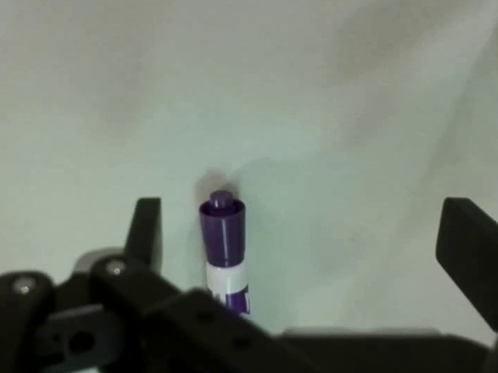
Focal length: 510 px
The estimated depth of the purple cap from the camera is 7.8 in.
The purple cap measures 0.7 in across.
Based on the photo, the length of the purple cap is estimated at 1.2 in.
